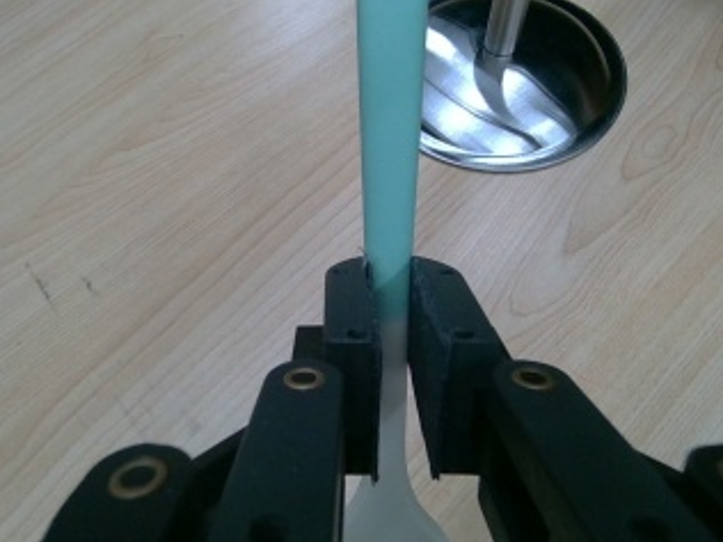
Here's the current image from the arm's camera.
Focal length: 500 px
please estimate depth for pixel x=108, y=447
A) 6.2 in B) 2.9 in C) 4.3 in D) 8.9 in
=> D
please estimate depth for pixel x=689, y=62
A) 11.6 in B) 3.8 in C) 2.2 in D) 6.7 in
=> A
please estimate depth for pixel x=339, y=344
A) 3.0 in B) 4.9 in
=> A
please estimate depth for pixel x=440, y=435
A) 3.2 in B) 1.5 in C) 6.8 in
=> A
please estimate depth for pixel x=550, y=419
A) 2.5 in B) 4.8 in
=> A
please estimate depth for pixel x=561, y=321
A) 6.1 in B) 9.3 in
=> B
